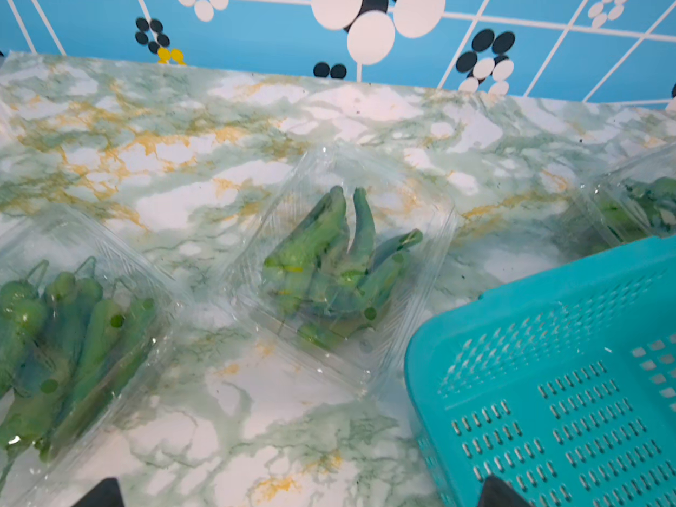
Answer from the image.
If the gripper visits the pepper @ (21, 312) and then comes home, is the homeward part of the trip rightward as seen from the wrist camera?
yes

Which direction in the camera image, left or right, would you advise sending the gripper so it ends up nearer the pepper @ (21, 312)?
left

